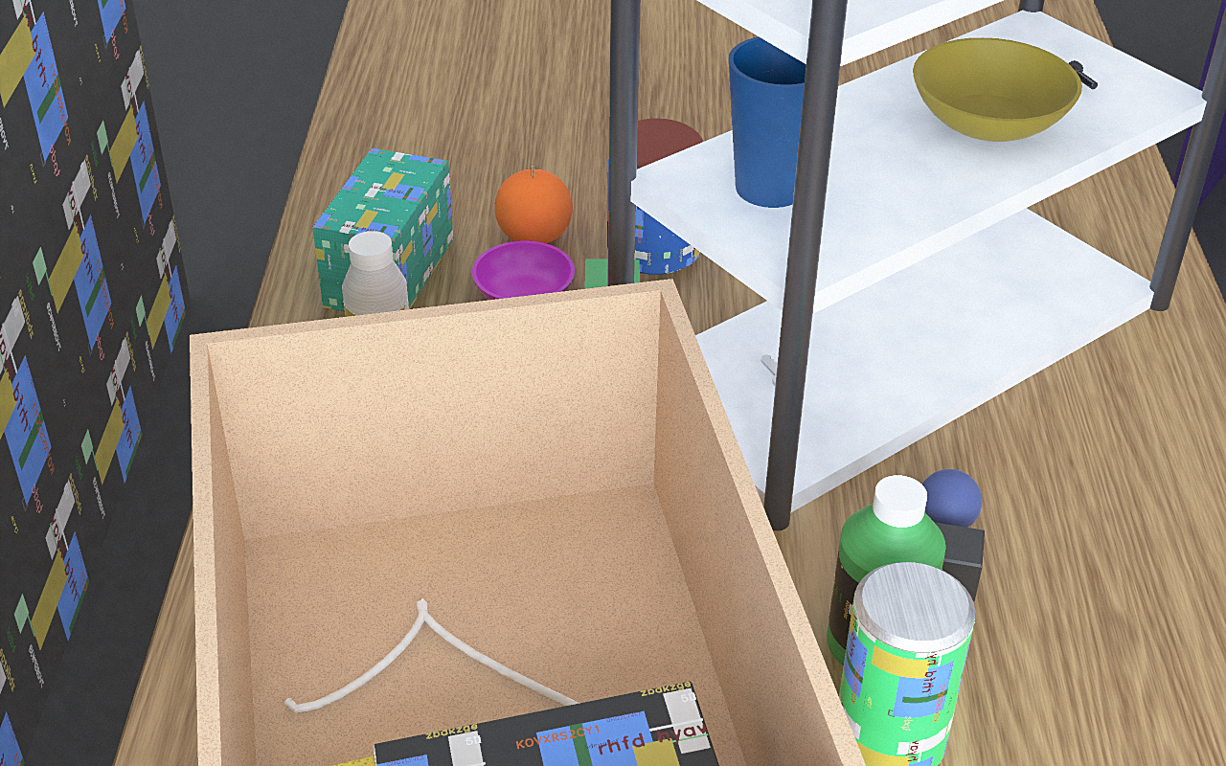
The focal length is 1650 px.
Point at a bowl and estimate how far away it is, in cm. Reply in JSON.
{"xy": [522, 270], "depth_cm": 132.9}
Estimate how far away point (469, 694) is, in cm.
99.9
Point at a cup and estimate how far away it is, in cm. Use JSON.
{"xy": [765, 121], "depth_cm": 102.9}
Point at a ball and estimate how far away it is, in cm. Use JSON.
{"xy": [952, 498], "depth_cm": 108.5}
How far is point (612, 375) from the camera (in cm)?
107.3
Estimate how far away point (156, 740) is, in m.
0.974
